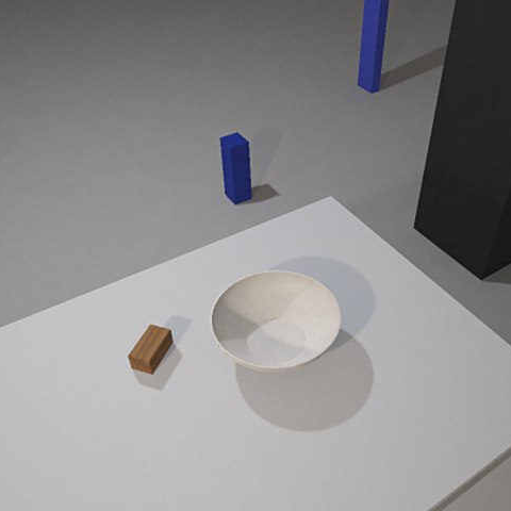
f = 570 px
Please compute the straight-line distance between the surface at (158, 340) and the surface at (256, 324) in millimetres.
Roughly 129mm.

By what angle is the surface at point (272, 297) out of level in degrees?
Roughly 42 degrees.

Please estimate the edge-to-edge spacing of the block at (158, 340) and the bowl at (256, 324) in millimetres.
Roughly 57mm.

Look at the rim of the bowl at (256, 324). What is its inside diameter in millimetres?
Roughly 159mm.

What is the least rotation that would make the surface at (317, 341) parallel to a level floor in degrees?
Roughly 39 degrees.

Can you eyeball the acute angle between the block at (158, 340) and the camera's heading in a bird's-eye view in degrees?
Roughly 24 degrees.

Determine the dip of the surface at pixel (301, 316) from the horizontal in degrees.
Roughly 35 degrees.

